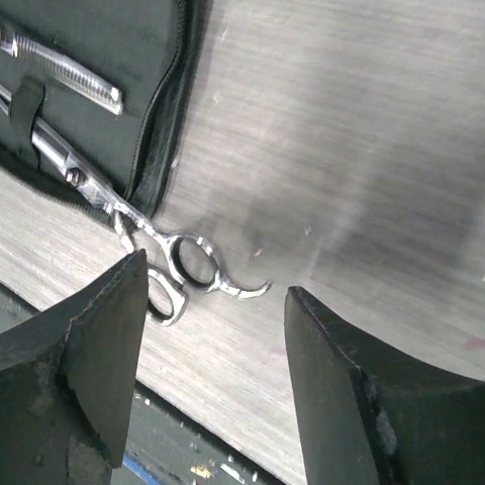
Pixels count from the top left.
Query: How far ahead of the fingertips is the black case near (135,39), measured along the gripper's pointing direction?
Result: 7.5 centimetres or so.
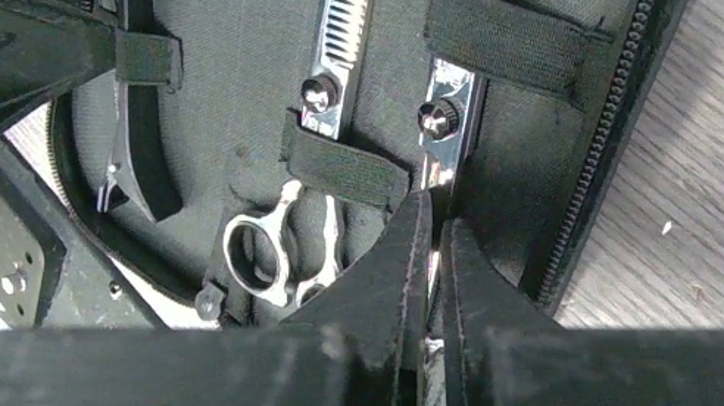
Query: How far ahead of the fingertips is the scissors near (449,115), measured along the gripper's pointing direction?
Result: 1.2 centimetres or so.
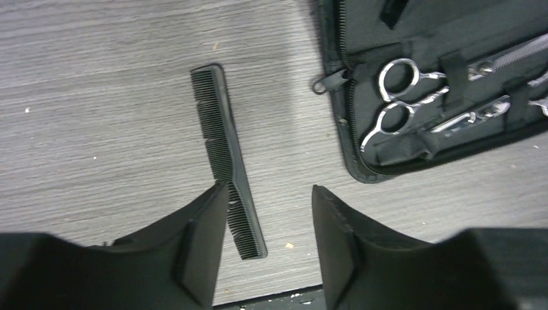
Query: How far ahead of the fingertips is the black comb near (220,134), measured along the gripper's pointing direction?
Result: 5.5 centimetres or so.
